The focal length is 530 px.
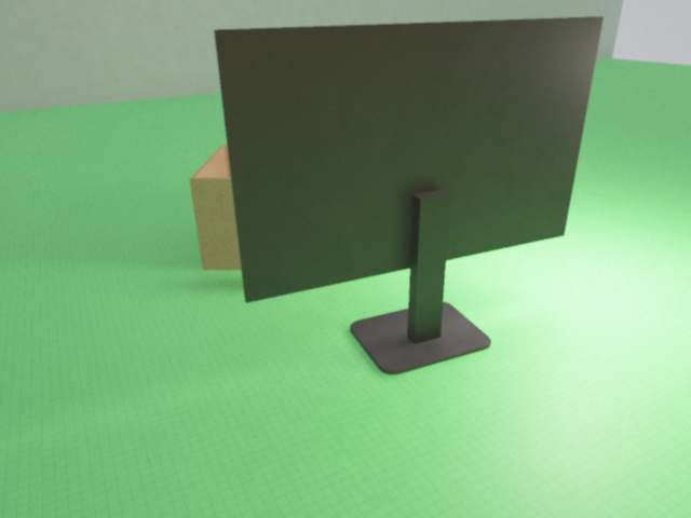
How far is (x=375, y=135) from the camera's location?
2.541 feet

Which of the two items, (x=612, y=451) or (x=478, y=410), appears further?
(x=478, y=410)

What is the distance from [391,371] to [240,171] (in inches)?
15.90

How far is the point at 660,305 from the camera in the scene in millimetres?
1058

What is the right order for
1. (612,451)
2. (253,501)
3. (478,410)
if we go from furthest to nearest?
(478,410) → (612,451) → (253,501)

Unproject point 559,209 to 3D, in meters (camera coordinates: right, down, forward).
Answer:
(0.395, -0.091, 0.979)

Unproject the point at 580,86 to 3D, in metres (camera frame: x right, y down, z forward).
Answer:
(0.391, -0.287, 0.884)

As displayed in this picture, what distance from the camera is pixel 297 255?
0.804 m

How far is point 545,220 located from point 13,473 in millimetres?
924

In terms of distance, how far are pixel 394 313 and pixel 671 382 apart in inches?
18.54

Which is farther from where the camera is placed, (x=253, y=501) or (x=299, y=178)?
(x=299, y=178)

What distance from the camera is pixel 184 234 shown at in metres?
1.425

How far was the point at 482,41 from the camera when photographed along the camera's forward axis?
780 mm

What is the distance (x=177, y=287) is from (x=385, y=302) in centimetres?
45.6

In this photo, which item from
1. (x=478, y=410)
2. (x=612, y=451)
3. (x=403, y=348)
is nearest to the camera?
(x=612, y=451)

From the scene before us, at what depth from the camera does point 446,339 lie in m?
0.948

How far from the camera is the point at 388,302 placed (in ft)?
3.564

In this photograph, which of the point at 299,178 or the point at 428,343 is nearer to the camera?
the point at 299,178

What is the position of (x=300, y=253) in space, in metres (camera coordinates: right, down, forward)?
(-0.068, -0.009, 0.805)

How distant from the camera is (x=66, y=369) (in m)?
0.903

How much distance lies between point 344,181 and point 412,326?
295mm

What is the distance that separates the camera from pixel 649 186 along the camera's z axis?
1.727 m

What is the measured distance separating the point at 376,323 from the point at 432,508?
0.402 meters
